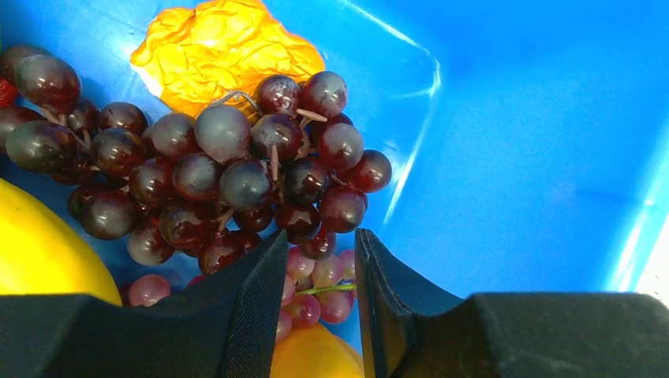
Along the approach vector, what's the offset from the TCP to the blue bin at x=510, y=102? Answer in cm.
About 6.7 centimeters
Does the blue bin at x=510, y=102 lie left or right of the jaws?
Right
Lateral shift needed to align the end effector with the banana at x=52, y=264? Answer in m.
Left 0.092 meters
